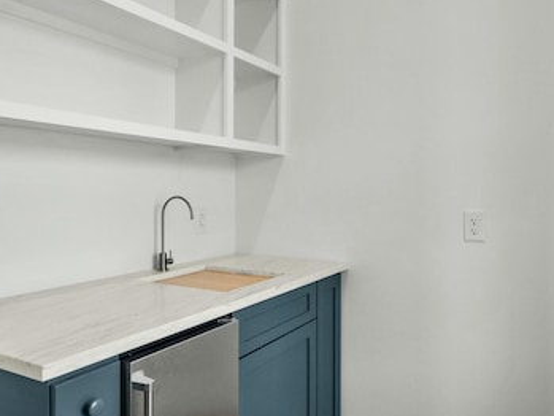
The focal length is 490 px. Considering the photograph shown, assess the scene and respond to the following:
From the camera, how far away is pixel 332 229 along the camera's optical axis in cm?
219

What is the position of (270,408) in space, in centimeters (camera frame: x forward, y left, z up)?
(170, 1, -67)

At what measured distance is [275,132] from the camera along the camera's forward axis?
7.53 feet

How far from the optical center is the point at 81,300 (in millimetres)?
1519

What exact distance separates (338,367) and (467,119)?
47.2 inches

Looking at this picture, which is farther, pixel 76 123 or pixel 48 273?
pixel 48 273

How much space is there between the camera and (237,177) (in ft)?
8.09

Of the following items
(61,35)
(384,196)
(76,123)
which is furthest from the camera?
(384,196)

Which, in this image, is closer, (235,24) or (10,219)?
(10,219)

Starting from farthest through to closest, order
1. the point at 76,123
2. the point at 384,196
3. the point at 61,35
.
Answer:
the point at 384,196, the point at 61,35, the point at 76,123

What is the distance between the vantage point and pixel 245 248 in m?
2.45

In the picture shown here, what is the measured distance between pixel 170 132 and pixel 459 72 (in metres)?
1.13

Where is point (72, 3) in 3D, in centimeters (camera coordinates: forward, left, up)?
(150, 61, 62)

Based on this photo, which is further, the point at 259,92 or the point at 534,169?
the point at 259,92

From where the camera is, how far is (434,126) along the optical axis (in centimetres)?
191

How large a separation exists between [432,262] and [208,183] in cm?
106

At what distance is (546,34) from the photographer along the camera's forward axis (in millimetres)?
1661

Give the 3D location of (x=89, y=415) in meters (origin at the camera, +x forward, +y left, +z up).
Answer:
(1.10, 0.38, -0.43)

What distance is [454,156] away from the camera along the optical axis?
6.14 feet

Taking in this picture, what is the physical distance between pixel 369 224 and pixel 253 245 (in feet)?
2.02

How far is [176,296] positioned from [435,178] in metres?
1.08

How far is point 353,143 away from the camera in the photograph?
2104mm

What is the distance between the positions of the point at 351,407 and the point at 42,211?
4.85ft
